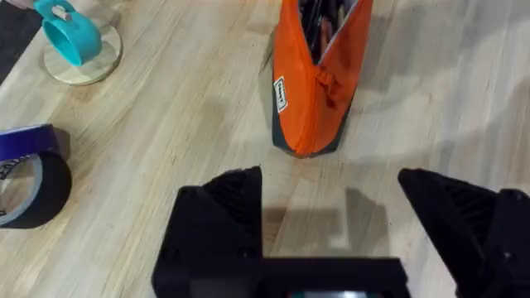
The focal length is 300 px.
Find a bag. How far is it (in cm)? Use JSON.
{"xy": [315, 82], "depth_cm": 28.2}
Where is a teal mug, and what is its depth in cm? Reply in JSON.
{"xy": [72, 34], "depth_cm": 31.7}
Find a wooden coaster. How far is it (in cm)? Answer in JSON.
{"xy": [78, 75], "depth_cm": 38.8}
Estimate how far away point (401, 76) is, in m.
0.39
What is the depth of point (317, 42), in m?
0.36
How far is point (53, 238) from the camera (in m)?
0.34
